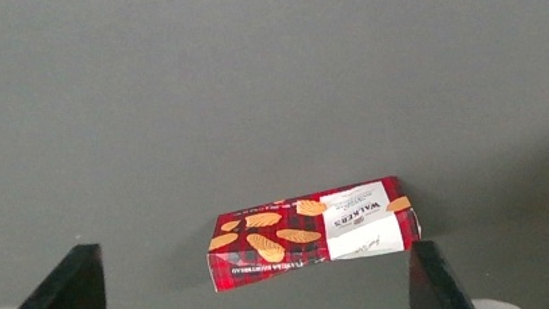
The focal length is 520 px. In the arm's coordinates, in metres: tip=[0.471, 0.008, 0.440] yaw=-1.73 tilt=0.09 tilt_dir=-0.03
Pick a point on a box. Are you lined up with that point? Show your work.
Box: at (314, 232)
Going straight down, the gripper lands at: (283, 96)
Offset right in the image ≈ 0.032 m
Offset up in the image ≈ -0.133 m
Image right, in the arm's axes = (cos(yaw), sin(yaw)) = (cos(-1.73), sin(-1.73)) = (-0.159, -0.987)
Image up, in the arm's axes = (-sin(yaw), cos(yaw)) = (0.987, -0.159)
Move = offset right × image right + offset up × image up = 0.032 × (-0.159, -0.987) + (-0.133) × (0.987, -0.159) = (-0.136, -0.010) m
Target = tip + move = (0.471, 0.008) + (-0.136, -0.010) = (0.335, -0.002) m
Distance to move = √((-0.136)² + (-0.010)²) = 0.136 m
Lined up (within 0.02 m)? 0.136 ≥ 0.02, so no
